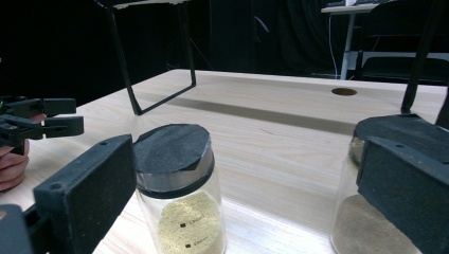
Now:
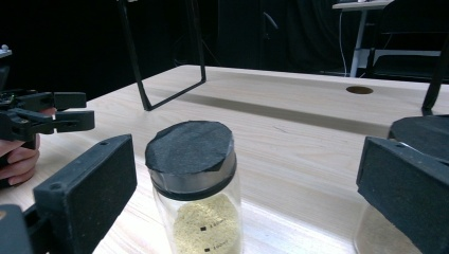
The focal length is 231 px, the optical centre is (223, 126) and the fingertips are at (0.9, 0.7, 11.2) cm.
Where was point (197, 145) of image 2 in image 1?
[175, 146]
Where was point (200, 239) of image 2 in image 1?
[183, 237]
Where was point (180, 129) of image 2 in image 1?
[161, 132]
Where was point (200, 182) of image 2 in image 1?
[178, 181]
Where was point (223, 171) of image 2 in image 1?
[200, 171]
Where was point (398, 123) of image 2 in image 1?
[362, 122]
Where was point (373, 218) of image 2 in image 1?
[347, 213]
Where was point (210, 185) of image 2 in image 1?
[187, 183]
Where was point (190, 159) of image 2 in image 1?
[168, 159]
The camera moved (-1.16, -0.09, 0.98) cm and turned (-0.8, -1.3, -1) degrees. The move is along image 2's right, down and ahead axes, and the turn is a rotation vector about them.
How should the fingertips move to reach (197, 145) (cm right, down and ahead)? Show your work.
Same point in image 1: (175, 146)
Lens distortion: small
Without the rotation = (175, 146) rotated by (0.8, 1.3, 1) degrees = (180, 142)
Disparity in x = 180 − 197 = -17 px
Pixels from centre = 180 − 223 = -43 px
Depth = (focal length × move right − pixels from centre × move ahead) ÷ disparity = (231 × (-1.16) − (-43) × 0.98) ÷ (-17) = (-267.96 − (-42.14)) ÷ (-17) = -225.82 ÷ (-17) = 13.3 cm
Right of the camera = (x − centre x) × depth ÷ focal length = (197 − 223) × 13.3 ÷ 231 = -1.5 cm
Down from the camera = (y − centre y) × depth ÷ focal length = (145 − 126) × 13.3 ÷ 231 = 1.1 cm
From the fingertips = (right, down, depth) − fingertips = (-1.5, 1.1, 13.3) − (0.9, 0.7, 11.2) = (-2.4, 0.4, 2.1) cm
Would the fingertips close on that exact spot? no
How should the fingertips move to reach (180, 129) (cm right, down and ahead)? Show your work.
Same point in image 1: (161, 132)
Lens distortion: small
Without the rotation = (161, 132) rotated by (0.8, 1.3, 1) degrees = (167, 128)
Disparity in x = 167 − 180 = -13 px
Pixels from centre = 167 − 223 = -56 px
Depth = (focal length × move right − pixels from centre × move ahead) ÷ disparity = (231 × (-1.16) − (-56) × 0.98) ÷ (-13) = (-267.96 − (-54.88)) ÷ (-13) = -213.08 ÷ (-13) = 16.4 cm
Right of the camera = (x − centre x) × depth ÷ focal length = (180 − 223) × 16.4 ÷ 231 = -3.1 cm
Down from the camera = (y − centre y) × depth ÷ focal length = (129 − 126) × 16.4 ÷ 231 = 0.2 cm
From the fingertips = (right, down, depth) − fingertips = (-3.1, 0.2, 16.4) − (0.9, 0.7, 11.2) = (-4.0, -0.5, 5.2) cm
Would the fingertips close on that exact spot? no
